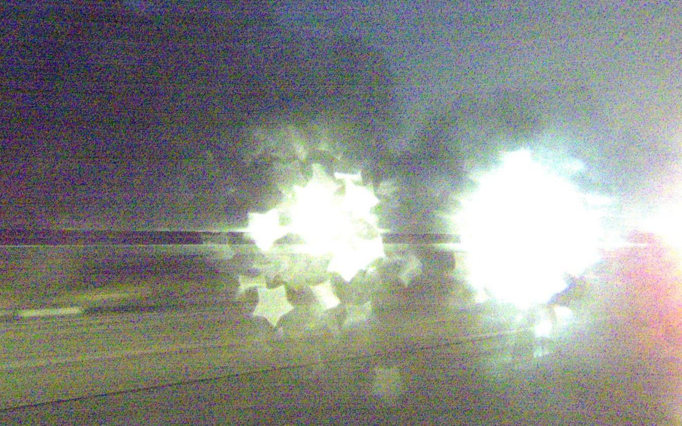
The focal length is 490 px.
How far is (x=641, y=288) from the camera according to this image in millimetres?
12286

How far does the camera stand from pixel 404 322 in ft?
24.8

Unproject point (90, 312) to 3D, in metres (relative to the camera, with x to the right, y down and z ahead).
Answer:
(-4.28, 1.62, 8.07)

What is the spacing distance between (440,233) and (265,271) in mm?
7499

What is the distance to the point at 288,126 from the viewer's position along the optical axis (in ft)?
201

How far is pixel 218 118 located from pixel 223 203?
23.7 feet

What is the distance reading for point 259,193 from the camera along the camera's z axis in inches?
1714

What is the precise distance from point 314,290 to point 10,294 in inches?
221

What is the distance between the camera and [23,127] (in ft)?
109

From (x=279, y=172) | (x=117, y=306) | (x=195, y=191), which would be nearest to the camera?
(x=117, y=306)

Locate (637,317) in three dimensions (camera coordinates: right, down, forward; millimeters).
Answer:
(4922, 1675, 8360)

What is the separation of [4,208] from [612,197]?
3880 cm

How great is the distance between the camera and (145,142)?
3208 cm

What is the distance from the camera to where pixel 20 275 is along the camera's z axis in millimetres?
8477

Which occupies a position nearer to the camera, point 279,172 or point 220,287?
point 220,287

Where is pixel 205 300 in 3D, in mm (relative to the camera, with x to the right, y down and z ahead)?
(-2604, 1601, 9163)

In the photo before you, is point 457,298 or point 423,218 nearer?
point 457,298

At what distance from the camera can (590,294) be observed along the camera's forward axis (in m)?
11.1

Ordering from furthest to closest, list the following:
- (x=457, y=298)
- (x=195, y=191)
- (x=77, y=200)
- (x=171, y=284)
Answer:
(x=195, y=191) > (x=77, y=200) > (x=457, y=298) > (x=171, y=284)

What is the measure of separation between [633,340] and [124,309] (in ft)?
26.0

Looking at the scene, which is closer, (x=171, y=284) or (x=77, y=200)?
(x=171, y=284)

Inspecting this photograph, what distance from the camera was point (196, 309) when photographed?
26.9 ft

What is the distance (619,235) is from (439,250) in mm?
13439
